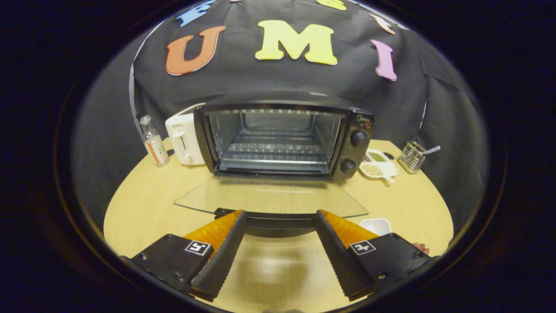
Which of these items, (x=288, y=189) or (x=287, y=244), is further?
(x=288, y=189)

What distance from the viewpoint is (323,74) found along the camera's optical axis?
477 millimetres

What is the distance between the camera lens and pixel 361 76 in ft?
1.529

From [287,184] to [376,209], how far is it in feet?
0.747

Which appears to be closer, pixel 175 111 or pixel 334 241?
pixel 334 241

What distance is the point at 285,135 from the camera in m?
0.434

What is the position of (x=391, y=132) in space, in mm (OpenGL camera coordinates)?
(659, 179, -636)

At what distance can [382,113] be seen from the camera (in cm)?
57.2

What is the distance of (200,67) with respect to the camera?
0.396 metres

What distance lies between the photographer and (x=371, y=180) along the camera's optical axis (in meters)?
0.338

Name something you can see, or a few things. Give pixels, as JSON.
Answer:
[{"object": "round wooden table", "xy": [143, 196]}]

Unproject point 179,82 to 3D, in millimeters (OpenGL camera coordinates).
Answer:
(-476, 405, -412)

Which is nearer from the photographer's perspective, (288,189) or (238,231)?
(238,231)

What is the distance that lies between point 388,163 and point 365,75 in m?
0.487

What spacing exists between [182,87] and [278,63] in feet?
1.468

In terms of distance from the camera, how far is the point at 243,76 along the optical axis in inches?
18.26

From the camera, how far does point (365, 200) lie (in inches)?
10.70

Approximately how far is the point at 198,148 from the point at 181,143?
54mm
